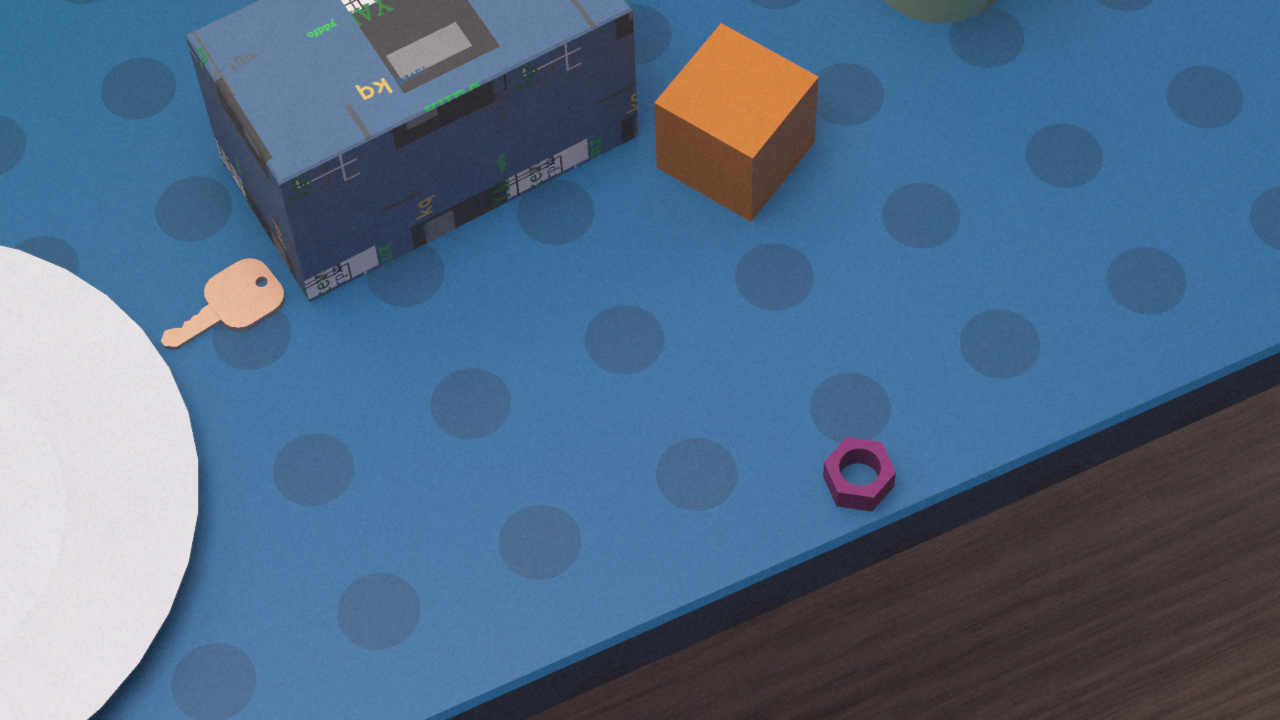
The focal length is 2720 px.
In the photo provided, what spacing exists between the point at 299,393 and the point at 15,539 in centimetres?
9.9

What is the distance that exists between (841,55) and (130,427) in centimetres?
26.9

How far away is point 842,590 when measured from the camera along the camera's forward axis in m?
1.499

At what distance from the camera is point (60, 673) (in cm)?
80.5

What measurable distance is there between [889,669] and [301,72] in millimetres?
729

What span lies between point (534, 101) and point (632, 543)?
0.143m

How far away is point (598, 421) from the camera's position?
85.5 cm

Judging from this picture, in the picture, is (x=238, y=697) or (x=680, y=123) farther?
(x=680, y=123)

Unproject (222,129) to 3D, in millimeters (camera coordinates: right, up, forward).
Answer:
(-133, 74, 869)

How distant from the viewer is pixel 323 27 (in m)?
0.844

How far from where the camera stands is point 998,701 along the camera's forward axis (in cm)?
146.5

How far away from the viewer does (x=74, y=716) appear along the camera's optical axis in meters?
0.796

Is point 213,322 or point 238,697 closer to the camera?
point 238,697

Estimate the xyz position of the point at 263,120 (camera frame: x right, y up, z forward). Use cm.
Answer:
(-11.4, 7.3, 82.8)

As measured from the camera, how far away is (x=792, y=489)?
84.2 centimetres

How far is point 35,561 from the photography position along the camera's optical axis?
2.729 feet
